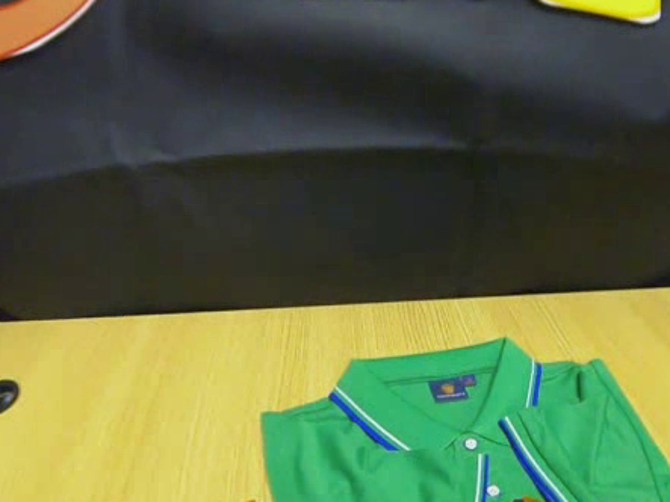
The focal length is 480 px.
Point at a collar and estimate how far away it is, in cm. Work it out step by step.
Location: (397, 421)
Edges: (349, 415), (538, 387)
Apparent size = sqrt((538 - 349)**2 + (415 - 387)**2) = 191 px
Physical size ~ 14.4 cm
Depth = focal length * physical size / apparent size = 480 * 14.4 / 191 = 36.2 cm
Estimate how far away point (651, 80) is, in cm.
37.2
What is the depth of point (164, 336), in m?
0.419
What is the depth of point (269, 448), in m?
0.300
